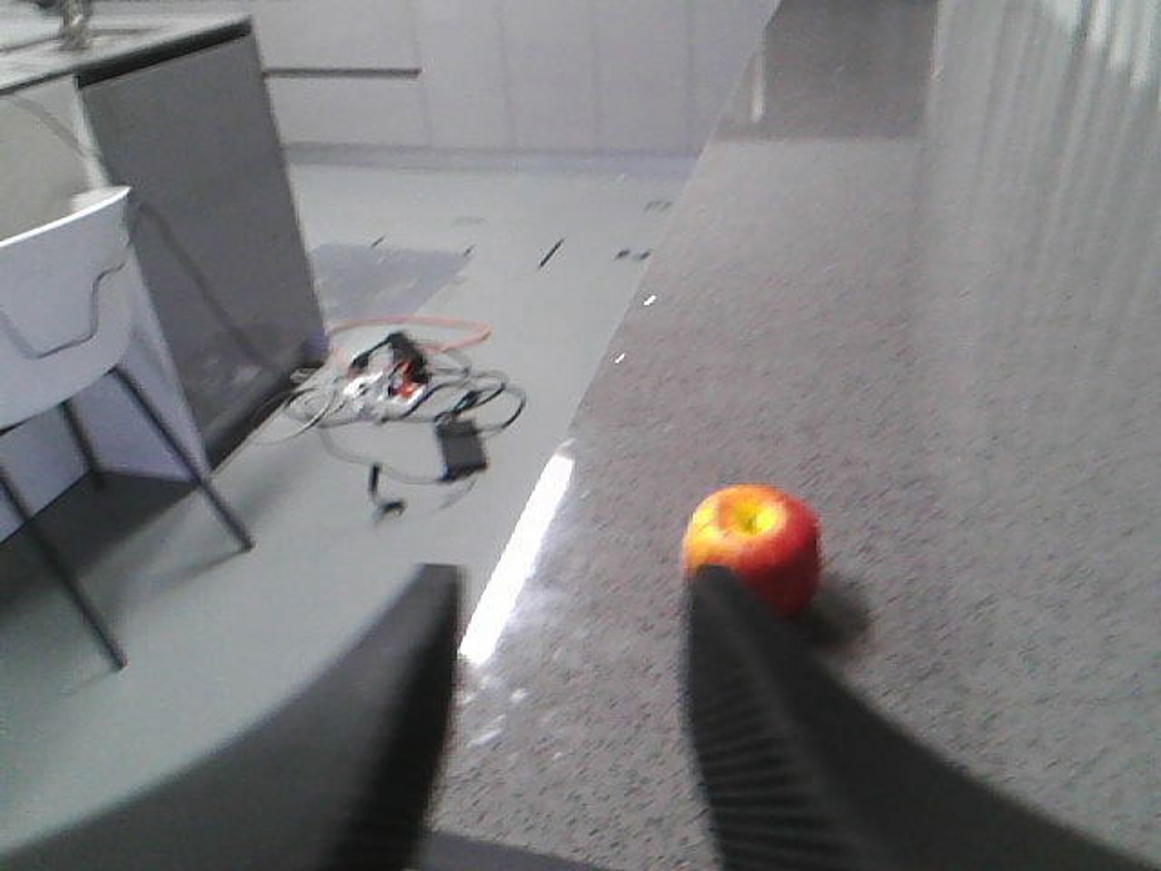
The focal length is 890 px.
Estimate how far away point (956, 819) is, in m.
0.073
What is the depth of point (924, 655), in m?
0.458
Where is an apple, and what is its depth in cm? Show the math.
Position in the image: (755, 530)
Endpoints: (691, 516), (819, 569)
Span in pixels = √((819 - 691)² + (569 - 516)²) = 139 px
Physical span ≈ 6.9 cm
Depth = focal length × physical span / span in pixels = 890 × 6.9 / 139 = 44.2 cm
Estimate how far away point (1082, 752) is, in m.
0.407
